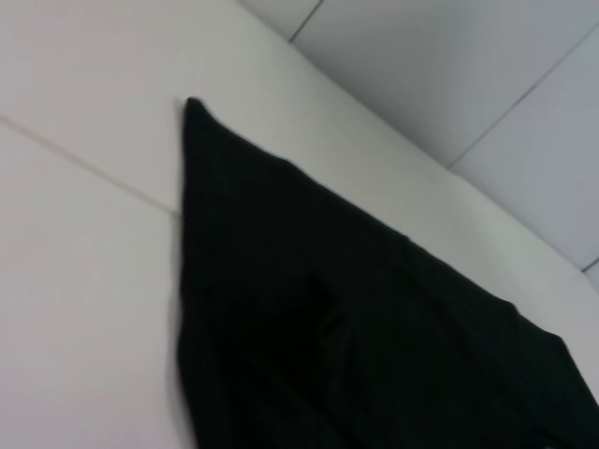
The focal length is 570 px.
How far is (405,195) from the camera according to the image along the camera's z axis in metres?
0.70

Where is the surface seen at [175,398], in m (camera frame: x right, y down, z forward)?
(-0.050, 0.072, 0.242)

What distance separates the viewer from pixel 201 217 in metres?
0.35

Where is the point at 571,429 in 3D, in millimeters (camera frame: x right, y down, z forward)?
(247, 180, 512)

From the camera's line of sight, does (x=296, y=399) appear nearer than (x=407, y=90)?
Yes

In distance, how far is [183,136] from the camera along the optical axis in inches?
16.45

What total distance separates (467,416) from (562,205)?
800 mm

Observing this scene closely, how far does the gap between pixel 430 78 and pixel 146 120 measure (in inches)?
25.75

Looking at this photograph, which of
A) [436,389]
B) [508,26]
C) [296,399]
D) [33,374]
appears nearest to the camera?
[33,374]

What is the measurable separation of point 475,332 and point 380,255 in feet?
0.38

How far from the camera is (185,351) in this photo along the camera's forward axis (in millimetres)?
261

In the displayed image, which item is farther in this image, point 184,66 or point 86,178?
point 184,66

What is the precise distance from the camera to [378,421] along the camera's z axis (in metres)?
0.32

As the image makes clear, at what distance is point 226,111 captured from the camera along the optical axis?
0.51m

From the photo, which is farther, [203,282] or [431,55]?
[431,55]

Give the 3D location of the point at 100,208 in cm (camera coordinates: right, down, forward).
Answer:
(-10.0, -1.0, 29.8)

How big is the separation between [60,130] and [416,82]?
72.6 centimetres

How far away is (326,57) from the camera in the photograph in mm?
909

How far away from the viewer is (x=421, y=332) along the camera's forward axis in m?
0.45

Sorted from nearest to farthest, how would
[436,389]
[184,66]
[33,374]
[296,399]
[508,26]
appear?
[33,374], [296,399], [436,389], [184,66], [508,26]

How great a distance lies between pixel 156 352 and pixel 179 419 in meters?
0.03

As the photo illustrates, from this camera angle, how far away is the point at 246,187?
16.50 inches

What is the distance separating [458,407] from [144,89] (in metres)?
0.32
